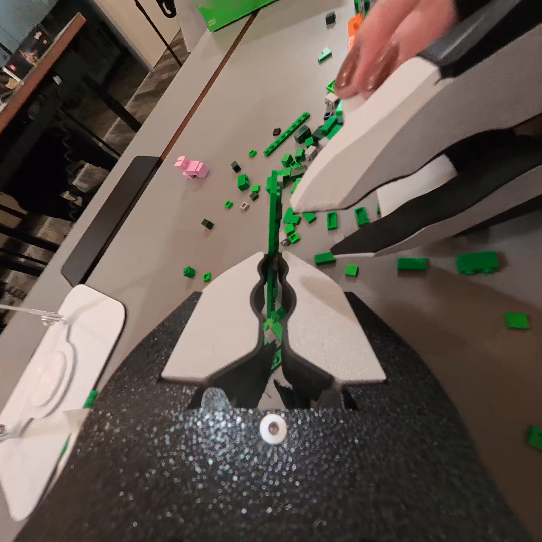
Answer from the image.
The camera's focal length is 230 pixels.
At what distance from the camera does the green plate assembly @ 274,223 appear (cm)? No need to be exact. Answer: It's about 12 centimeters away.
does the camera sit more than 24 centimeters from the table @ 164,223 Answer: Yes.
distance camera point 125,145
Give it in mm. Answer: 2591 millimeters from the camera.
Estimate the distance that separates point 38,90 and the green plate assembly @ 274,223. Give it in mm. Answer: Around 1711 millimeters, point to point.
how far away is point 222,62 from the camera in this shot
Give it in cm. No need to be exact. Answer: Estimated at 42 centimeters.
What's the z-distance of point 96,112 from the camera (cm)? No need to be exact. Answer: Depth: 310 centimeters.
